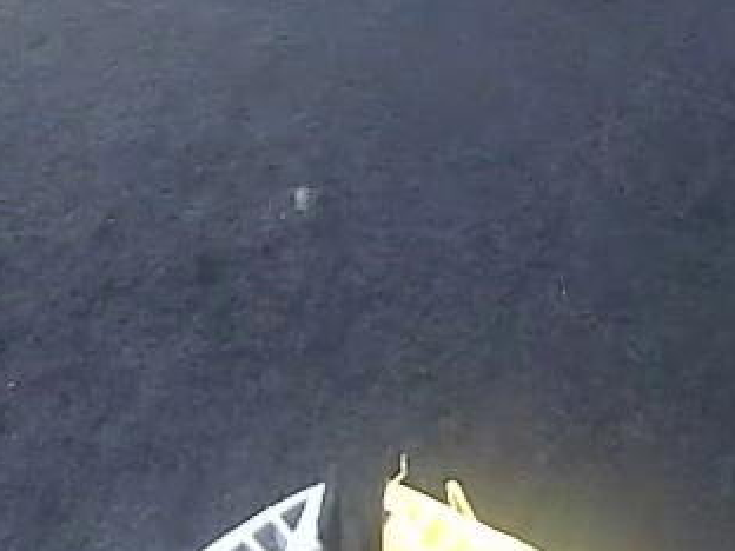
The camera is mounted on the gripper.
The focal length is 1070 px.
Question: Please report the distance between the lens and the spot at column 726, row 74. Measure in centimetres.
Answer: 36.8

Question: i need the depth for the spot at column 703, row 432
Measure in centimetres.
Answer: 26.6

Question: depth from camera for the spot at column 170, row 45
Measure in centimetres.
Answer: 39.3

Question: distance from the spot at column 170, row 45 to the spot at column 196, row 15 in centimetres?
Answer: 2.1

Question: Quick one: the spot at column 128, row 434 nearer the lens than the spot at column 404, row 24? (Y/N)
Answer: Y

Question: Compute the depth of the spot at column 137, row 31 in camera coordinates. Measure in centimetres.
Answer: 40.0

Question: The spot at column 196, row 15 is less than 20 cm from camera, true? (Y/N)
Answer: N

